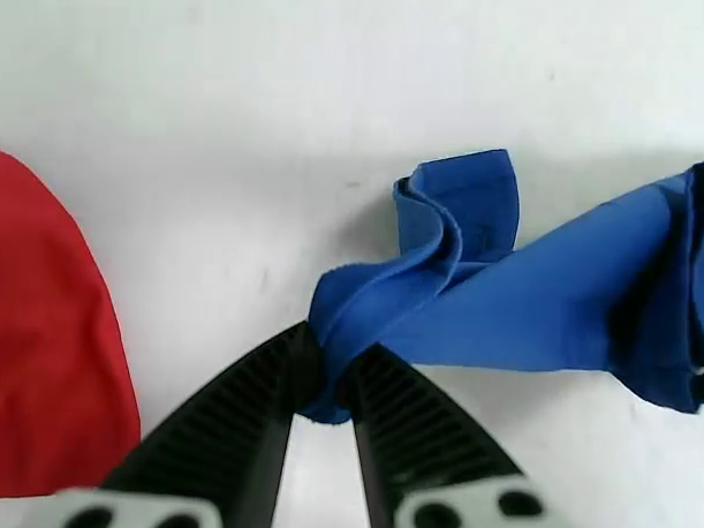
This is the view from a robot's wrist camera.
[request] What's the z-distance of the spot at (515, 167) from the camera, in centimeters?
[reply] About 32.3 cm from the camera.
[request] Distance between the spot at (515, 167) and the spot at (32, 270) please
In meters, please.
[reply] About 0.289 m apart.
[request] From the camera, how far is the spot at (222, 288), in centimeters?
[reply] 32.2 cm or so.
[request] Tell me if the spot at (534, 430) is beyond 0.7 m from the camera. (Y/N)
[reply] N
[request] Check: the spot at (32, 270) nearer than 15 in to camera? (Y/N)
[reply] Y
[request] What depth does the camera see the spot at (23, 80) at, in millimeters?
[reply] Estimated at 350 mm.
